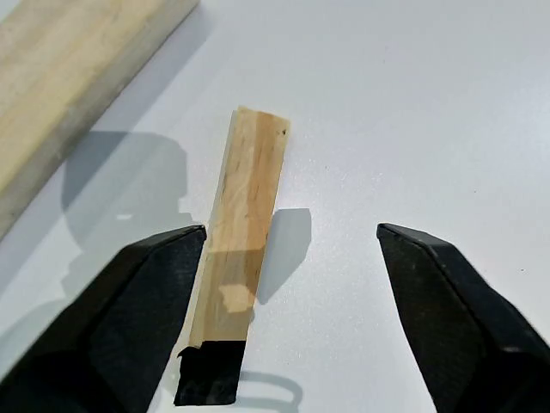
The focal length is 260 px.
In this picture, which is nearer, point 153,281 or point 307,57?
point 153,281

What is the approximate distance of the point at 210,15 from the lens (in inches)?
4.90

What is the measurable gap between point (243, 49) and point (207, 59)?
0.018 m

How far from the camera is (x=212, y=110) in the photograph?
12.5 cm

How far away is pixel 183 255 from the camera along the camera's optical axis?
0.087 m

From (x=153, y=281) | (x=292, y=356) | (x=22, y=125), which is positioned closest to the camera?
(x=153, y=281)

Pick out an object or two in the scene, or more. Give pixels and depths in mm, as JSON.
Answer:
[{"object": "short crossbar", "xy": [242, 233], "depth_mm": 121}]

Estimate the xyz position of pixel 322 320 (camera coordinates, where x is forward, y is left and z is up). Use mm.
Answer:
(136, -19, -53)

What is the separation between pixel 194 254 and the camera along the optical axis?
0.094 meters

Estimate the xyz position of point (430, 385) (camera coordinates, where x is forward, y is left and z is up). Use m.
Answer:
(0.068, -0.037, -0.043)

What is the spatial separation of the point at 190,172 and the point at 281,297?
76 millimetres

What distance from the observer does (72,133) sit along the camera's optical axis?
116mm

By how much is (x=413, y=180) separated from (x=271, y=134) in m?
0.085

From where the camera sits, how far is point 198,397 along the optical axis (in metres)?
0.115

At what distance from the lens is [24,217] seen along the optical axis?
0.110 meters

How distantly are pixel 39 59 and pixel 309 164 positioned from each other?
0.120m

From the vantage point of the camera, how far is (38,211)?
0.112m

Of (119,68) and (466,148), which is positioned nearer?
(119,68)
